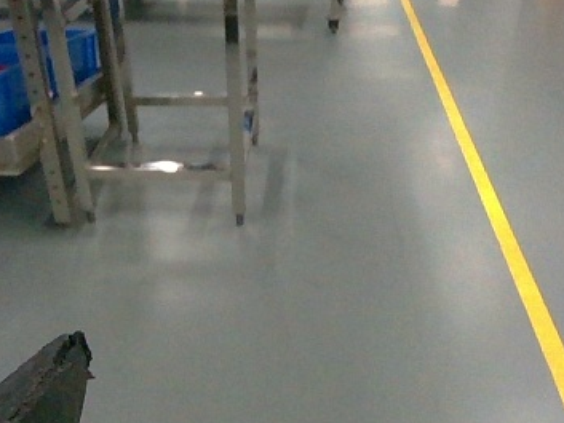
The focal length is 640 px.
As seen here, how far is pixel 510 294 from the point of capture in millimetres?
1676

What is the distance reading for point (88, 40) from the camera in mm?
2360

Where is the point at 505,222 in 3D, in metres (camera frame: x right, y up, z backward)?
(0.688, -0.035, -1.975)

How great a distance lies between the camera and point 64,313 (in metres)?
1.605

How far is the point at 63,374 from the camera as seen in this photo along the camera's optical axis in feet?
0.286

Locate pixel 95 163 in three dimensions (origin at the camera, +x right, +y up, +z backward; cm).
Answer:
(-55.3, 14.1, -189.3)

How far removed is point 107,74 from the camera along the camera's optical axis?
232.1cm

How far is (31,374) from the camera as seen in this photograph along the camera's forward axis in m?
0.085

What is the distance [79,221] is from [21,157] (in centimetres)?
34.3

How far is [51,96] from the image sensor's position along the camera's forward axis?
1.751 meters

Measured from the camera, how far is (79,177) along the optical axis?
1894mm

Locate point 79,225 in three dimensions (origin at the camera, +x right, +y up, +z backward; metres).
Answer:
(-0.620, -0.045, -1.957)

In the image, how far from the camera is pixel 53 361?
0.290 ft

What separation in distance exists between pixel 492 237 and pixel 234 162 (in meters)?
0.796
